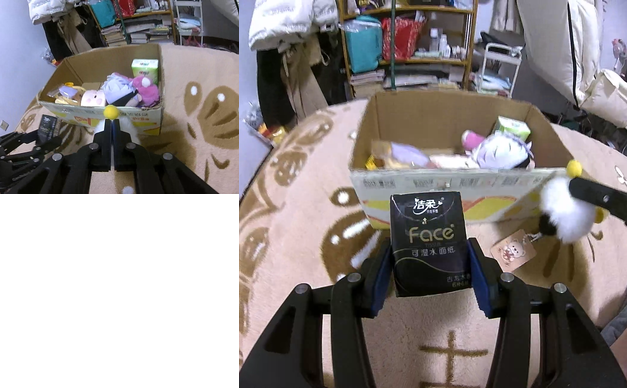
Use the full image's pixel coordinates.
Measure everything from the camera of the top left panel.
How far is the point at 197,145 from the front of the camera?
0.173 metres

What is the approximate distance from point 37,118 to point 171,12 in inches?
42.78

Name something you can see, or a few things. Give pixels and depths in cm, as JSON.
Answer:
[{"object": "beige patterned rug", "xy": [207, 137], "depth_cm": 17.2}, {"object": "lilac card", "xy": [69, 91], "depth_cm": 23.9}]

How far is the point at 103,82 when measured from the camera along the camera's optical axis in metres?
0.338

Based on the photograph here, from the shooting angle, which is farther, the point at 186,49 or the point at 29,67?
the point at 29,67

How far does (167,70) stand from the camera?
1.023ft

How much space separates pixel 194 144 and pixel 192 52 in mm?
308

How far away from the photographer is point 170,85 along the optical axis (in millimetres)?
275

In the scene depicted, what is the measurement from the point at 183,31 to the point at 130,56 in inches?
28.25

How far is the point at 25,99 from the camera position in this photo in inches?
37.73

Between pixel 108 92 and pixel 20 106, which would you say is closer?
pixel 108 92

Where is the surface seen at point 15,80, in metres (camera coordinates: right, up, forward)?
(-1.030, 0.161, 0.827)

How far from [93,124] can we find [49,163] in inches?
6.97

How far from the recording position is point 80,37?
3.306 ft

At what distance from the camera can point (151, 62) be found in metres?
0.222

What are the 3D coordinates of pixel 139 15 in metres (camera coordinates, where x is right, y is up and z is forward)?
(0.178, 0.673, 0.809)

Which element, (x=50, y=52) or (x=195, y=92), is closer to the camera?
(x=195, y=92)

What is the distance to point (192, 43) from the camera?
2.868ft
